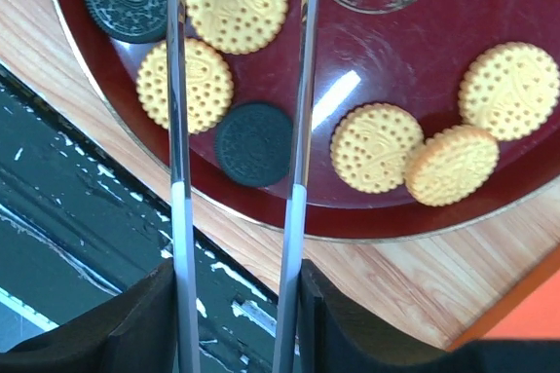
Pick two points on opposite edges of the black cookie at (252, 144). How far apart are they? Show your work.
True size ~ 4.5 cm
Opposite edges: (249, 186), (256, 102)
Size in the image = sqrt((256 - 249)**2 + (186 - 102)**2) = 84 px
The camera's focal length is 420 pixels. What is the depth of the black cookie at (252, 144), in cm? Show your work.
Depth = focal length * true size / size in the image = 420 * 4.5 / 84 = 22.5 cm
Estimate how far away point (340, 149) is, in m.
0.22
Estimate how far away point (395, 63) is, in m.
0.21
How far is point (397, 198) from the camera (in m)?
0.24
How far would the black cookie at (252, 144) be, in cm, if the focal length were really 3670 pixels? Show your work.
Depth = focal length * true size / size in the image = 3670 * 4.5 / 84 = 196.6 cm
